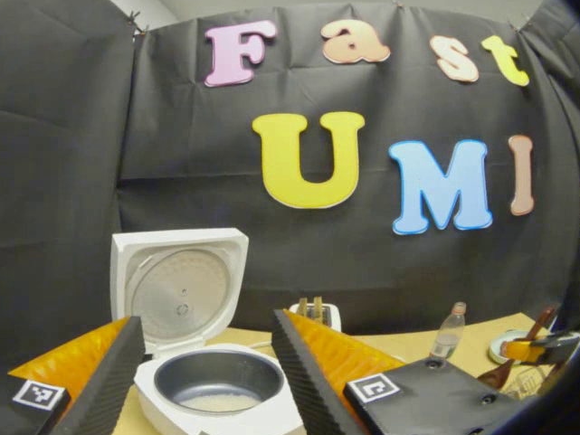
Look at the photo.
Would point (122, 37) be more than 25 inches from the camera in this shot? (yes/no)
=> Yes
Give an estimate of the distance between point (36, 5) and point (425, 114).
=> 54.5 inches
what's the gap in depth from point (29, 278) to point (425, 114)
=> 12.4 inches
hey which is further back, point (273, 192) or point (26, 203)
=> Point (273, 192)
